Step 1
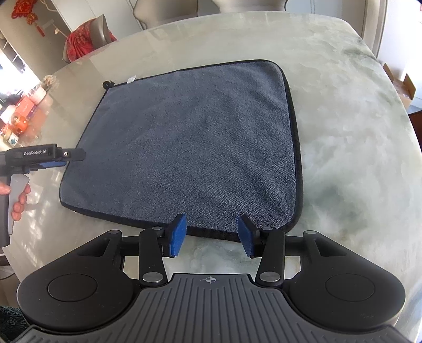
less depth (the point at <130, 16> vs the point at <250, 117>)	point at <250, 117>
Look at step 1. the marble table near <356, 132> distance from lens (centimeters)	20
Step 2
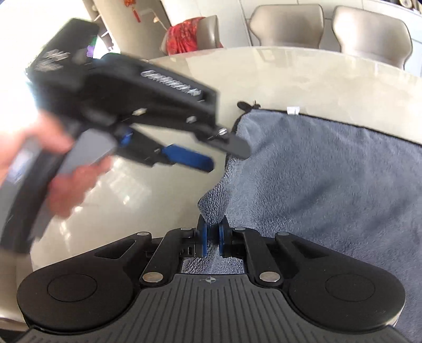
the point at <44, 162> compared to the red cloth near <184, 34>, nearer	point at <44, 162>
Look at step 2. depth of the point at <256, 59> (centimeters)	47
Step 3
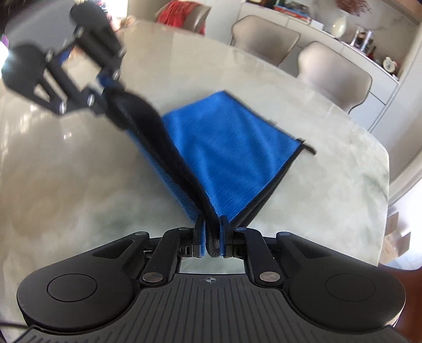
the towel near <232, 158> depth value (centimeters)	25
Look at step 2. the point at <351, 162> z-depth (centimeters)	18
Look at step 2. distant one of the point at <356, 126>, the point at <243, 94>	point at <243, 94>
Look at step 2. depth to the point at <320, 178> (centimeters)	18
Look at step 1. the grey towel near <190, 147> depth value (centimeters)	24
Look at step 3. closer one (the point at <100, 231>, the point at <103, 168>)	point at <100, 231>
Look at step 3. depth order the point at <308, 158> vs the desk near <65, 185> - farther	point at <308, 158>
